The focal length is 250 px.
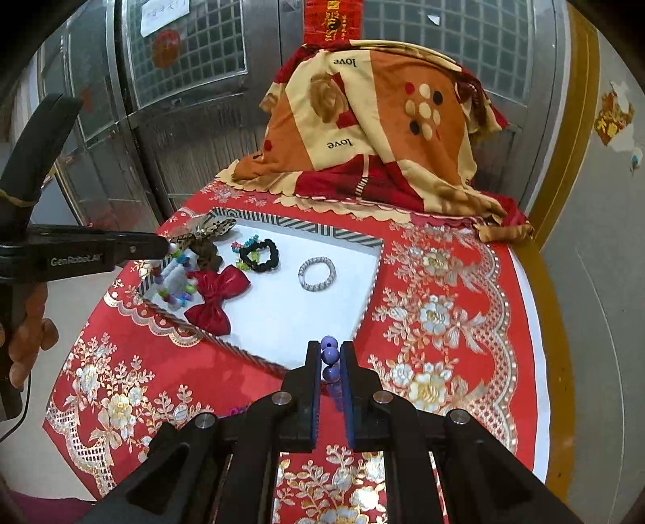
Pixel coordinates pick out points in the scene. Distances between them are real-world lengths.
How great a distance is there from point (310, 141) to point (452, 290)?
456 mm

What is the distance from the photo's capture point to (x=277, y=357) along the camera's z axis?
28.3 centimetres

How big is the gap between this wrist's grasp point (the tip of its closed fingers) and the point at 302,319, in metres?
0.19

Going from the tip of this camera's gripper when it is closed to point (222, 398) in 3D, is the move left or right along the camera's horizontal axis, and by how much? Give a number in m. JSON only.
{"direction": "left", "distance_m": 0.120}

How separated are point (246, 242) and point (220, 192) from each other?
0.846ft

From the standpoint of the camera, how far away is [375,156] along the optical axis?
50.0cm

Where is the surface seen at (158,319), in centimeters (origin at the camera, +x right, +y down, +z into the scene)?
(-25.7, 5.1, 31.8)

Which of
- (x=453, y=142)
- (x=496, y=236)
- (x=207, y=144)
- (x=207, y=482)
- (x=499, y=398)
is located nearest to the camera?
(x=207, y=482)

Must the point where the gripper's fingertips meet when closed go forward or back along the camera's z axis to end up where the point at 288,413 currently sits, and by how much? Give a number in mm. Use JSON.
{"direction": "back", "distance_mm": 55}

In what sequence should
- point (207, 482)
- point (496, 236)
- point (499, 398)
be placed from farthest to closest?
point (496, 236) > point (499, 398) > point (207, 482)

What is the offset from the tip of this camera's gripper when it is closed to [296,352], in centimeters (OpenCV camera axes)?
(-3.5, 4.3, 15.9)

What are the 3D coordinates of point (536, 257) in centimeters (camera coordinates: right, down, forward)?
(45.6, -6.3, 38.9)

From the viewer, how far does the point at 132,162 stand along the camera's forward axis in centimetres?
83.9

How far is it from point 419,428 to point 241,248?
0.35 m

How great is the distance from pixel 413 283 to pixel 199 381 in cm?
32.4

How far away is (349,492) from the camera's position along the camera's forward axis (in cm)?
18.5

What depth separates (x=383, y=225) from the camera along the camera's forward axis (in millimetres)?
446

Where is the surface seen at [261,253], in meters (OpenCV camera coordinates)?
(-0.105, -0.054, 0.398)

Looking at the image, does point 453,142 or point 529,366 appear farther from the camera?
point 453,142

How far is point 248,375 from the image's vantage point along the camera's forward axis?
0.885ft

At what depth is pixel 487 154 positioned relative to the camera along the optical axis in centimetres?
54.2

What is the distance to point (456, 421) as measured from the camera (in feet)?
0.21

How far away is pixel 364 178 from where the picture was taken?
0.52m

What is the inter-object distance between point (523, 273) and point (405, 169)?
318 millimetres

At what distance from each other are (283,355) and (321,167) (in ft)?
1.44

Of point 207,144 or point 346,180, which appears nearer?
point 346,180

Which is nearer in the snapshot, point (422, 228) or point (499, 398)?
point (499, 398)
